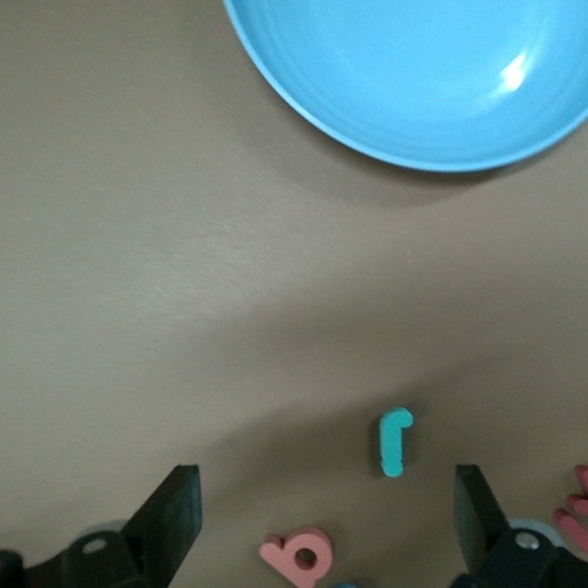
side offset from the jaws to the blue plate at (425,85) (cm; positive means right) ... 4.4
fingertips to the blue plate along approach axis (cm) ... 8.8
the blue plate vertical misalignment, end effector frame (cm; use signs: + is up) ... 16.3
